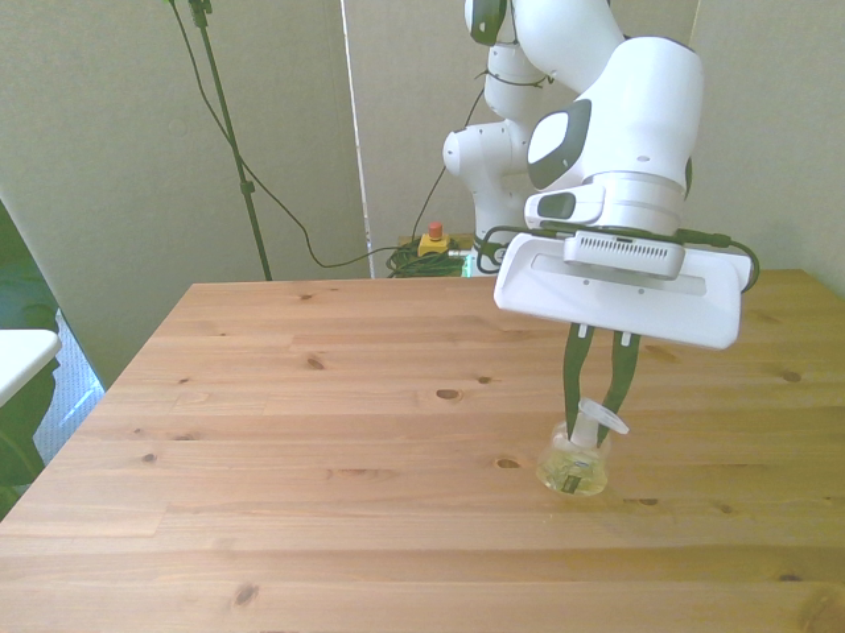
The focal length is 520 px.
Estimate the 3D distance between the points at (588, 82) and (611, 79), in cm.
20.3
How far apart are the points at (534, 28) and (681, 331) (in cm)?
41.1
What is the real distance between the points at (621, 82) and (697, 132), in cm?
7.6
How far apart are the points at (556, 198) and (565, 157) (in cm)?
5.7
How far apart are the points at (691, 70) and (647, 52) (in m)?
0.04
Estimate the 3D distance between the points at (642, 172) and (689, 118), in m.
0.06
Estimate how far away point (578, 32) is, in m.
0.60
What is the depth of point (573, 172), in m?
0.48
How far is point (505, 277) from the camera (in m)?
0.47
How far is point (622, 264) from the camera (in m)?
0.44
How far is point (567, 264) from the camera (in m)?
0.45
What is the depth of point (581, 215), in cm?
43.3
